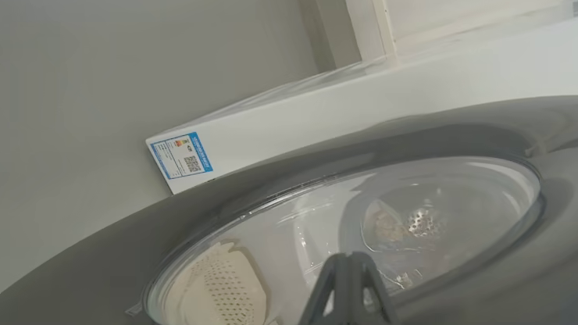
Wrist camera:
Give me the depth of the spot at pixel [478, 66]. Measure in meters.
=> 0.402 m
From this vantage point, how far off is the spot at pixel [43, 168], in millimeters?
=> 551 mm
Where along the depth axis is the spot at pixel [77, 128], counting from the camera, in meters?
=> 0.599 m
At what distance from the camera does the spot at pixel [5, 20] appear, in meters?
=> 0.555 m
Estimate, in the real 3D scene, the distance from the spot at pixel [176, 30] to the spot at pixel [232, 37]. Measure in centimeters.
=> 15.1 cm
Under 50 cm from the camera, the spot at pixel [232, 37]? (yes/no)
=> No
